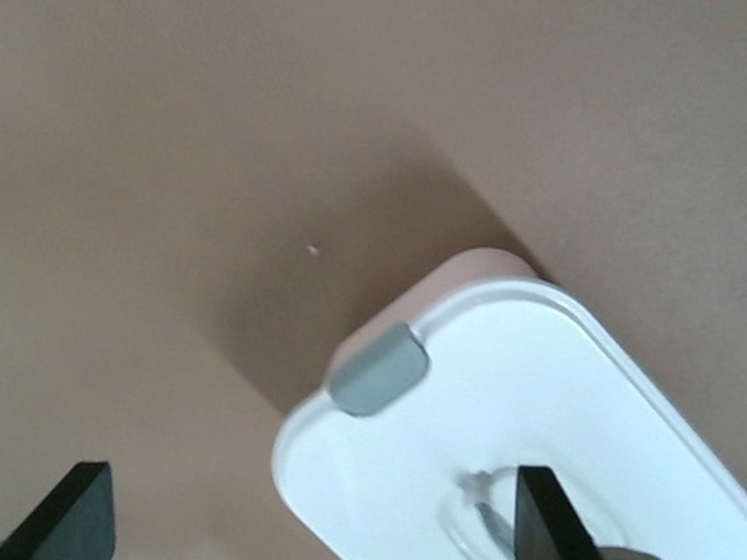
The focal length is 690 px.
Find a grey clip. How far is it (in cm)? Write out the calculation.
Location: (378, 370)
Opposite edges: (336, 406), (421, 343)
Apparent span = sqrt((421 - 336)^2 + (406 - 343)^2) = 106 px
Real span ≈ 6.7 cm
Depth = focal length * real span / apparent span = 690 * 6.7 / 106 = 43.6 cm
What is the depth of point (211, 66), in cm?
51.9
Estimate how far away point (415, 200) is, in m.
0.542
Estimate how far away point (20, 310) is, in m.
0.600
